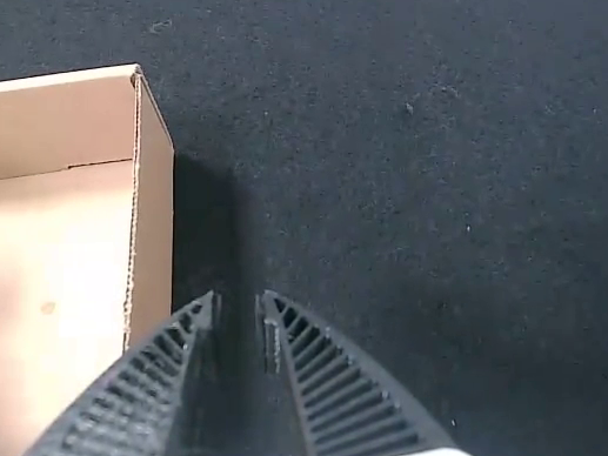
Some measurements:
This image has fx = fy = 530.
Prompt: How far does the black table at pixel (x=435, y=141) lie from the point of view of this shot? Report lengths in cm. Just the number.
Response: 23.8

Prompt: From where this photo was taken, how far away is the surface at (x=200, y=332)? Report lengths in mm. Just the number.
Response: 120

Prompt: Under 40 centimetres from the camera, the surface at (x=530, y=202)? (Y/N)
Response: Y.

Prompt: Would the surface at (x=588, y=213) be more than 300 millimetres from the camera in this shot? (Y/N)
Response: N.

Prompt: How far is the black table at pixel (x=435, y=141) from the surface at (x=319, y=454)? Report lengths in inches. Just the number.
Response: 7.0

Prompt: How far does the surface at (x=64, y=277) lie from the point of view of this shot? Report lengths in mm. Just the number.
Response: 214

